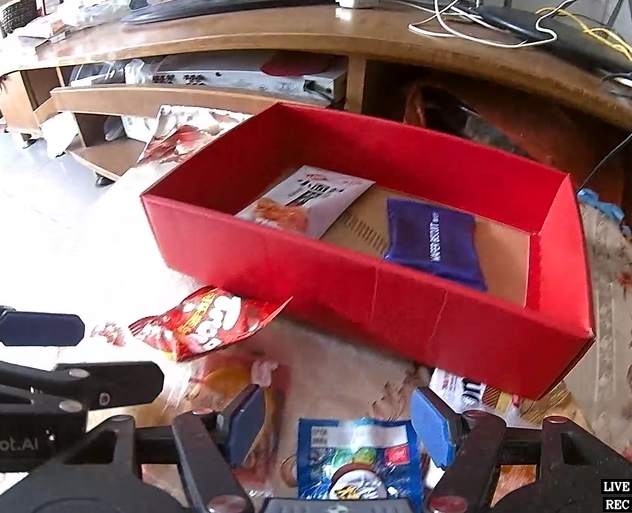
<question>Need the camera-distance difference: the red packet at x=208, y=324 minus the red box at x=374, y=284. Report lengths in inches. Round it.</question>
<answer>1 inch</answer>
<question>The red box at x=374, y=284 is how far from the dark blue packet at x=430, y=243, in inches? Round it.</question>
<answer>4 inches</answer>
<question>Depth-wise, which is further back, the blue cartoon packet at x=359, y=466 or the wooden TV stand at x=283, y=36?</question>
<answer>the wooden TV stand</answer>
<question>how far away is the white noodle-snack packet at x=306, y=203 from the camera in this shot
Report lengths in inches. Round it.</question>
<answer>12 inches</answer>
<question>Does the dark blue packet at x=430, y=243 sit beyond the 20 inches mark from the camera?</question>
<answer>no</answer>
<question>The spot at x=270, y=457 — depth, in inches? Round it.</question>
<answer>8 inches</answer>
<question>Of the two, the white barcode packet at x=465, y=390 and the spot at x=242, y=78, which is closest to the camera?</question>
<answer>the white barcode packet at x=465, y=390</answer>
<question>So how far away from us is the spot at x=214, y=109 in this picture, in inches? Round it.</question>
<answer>18 inches</answer>
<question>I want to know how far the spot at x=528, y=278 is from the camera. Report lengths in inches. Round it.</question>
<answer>11 inches</answer>
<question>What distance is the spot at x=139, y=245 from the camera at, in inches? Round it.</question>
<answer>12 inches</answer>
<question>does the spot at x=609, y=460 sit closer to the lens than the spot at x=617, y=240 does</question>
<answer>yes</answer>
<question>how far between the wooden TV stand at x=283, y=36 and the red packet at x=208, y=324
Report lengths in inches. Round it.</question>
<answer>12 inches</answer>
